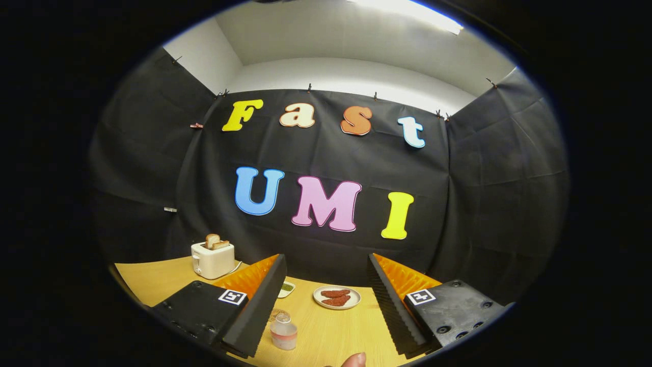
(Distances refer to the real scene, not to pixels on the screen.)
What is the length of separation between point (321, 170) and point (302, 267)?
641mm

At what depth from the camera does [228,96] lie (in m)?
1.131

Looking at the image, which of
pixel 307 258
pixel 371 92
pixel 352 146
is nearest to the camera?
pixel 307 258

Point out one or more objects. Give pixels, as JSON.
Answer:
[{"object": "small bottle", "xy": [283, 331]}]

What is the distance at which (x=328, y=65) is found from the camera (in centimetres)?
122.2

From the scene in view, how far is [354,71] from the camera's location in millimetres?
1191

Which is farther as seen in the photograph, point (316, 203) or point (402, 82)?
point (402, 82)

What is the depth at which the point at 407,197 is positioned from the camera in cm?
88.7

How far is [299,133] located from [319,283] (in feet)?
3.216

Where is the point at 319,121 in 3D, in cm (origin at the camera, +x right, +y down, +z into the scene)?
(-7.1, -51.1, 100.3)

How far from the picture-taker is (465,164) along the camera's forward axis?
0.815m

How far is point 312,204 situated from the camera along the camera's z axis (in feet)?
2.941

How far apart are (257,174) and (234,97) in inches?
39.05

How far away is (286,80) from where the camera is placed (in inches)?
46.62

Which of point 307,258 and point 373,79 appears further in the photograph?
point 373,79

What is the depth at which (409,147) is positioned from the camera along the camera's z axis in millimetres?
957

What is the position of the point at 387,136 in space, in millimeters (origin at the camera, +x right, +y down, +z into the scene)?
(362, -389, 974)

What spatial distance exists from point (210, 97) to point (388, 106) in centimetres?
165.2
